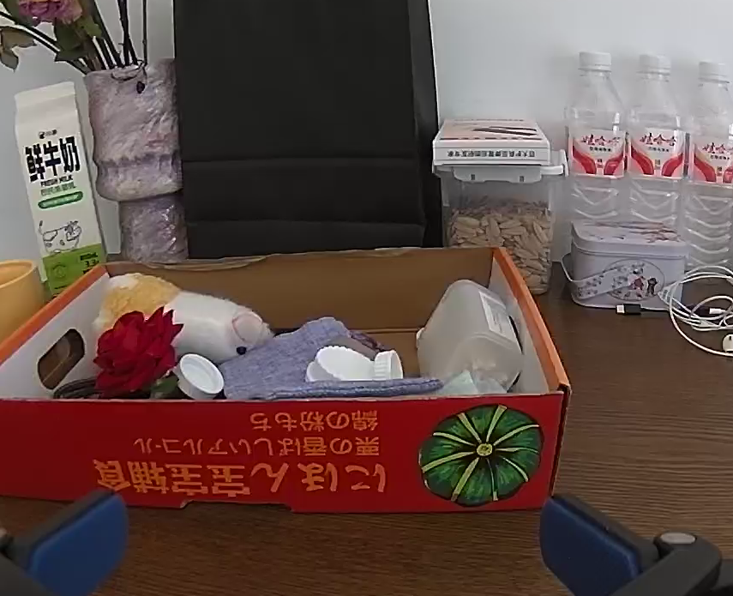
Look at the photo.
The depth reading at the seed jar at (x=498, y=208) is 0.565 metres.
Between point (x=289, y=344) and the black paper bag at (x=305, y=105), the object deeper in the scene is the black paper bag at (x=305, y=105).
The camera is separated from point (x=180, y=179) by 0.658 metres.
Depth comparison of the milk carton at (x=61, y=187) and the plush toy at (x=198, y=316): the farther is the milk carton.
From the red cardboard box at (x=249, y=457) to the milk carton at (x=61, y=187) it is 0.472 metres.
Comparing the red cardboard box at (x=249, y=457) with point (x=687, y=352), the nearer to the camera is the red cardboard box at (x=249, y=457).
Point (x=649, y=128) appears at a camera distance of 0.563 metres.
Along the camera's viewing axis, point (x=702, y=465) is 0.325 metres out.
